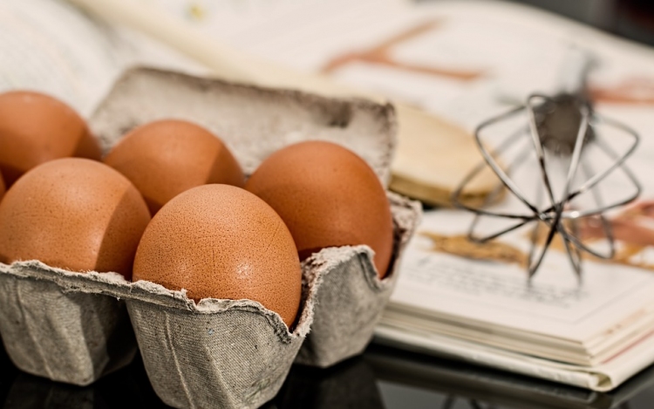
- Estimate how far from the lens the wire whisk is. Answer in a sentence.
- The wire whisk appears at a camera distance of 55.8 cm.
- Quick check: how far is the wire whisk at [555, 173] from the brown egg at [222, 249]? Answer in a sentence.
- Taking depth into account, the wire whisk at [555, 173] and the brown egg at [222, 249] are 26.0 cm apart.
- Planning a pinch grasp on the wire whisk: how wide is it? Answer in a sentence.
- The physical width of the wire whisk comes out to 7.0 cm.
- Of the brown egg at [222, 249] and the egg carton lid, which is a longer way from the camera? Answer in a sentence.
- Ranking the brown egg at [222, 249] and the egg carton lid by depth, the farther comes out as the egg carton lid.
